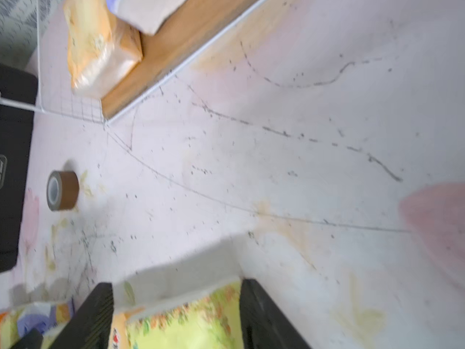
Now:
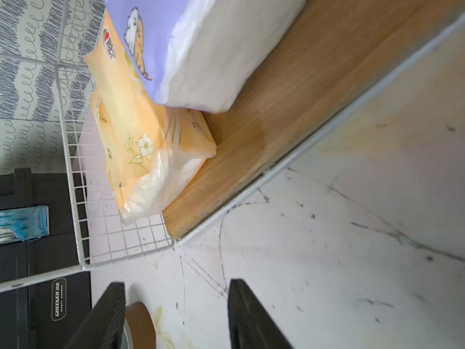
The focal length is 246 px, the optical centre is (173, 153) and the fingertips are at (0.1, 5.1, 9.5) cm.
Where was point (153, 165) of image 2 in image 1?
[101, 53]
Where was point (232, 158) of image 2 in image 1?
[148, 64]
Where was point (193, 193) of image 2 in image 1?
[123, 86]
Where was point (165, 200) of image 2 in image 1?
[105, 84]
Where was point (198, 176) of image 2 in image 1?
[129, 75]
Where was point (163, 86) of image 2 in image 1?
[116, 2]
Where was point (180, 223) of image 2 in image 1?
[111, 107]
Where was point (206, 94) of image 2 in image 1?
[140, 18]
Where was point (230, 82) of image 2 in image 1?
[155, 17]
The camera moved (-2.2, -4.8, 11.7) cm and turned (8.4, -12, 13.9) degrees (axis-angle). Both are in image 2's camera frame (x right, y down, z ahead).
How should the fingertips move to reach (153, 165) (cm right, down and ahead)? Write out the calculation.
Same point in image 1: (101, 53)
Lens distortion: small, but non-square pixels can throw off triangulation
Depth by eye ≈ 14.4 cm
Right of the camera = (x - centre x) · depth / focal length = (153 - 173) · 14.4 / 246 = -1.2 cm
Down from the camera = (y - centre y) · depth / focal length = (165 - 153) · 14.4 / 246 = 0.7 cm
Offset = (right, down, depth) - fingertips = (-1.2, 0.7, 14.4) - (0.1, 5.1, 9.5) = (-1.3, -4.4, 4.9) cm
Between the fingers? no
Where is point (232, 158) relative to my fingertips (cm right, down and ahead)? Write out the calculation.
Same point in image 1: (148, 64)
Lens distortion: small, but non-square pixels can throw off triangulation
Depth by eye ≈ 14.9 cm
Right of the camera = (x - centre x) · depth / focal length = (232 - 173) · 14.9 / 246 = 3.6 cm
Down from the camera = (y - centre y) · depth / focal length = (158 - 153) · 14.9 / 246 = 0.3 cm
Offset = (right, down, depth) - fingertips = (3.6, 0.3, 14.9) - (0.1, 5.1, 9.5) = (3.5, -4.8, 5.4) cm
Between the fingers? no
